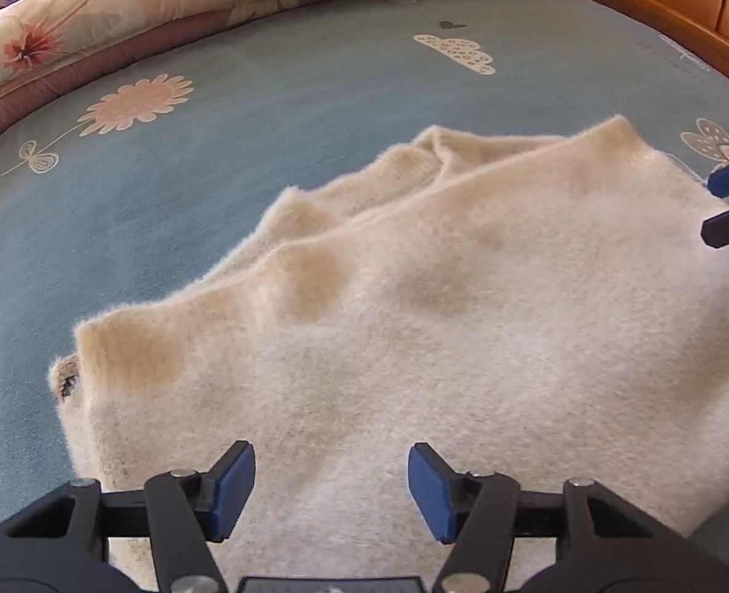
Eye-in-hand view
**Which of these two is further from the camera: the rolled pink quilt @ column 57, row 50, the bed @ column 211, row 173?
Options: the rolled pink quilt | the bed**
the rolled pink quilt

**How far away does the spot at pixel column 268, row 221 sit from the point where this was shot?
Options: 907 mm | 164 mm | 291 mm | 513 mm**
291 mm

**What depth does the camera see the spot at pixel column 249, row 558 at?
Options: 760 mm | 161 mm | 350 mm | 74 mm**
161 mm

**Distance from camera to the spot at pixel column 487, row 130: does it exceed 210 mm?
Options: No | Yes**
Yes

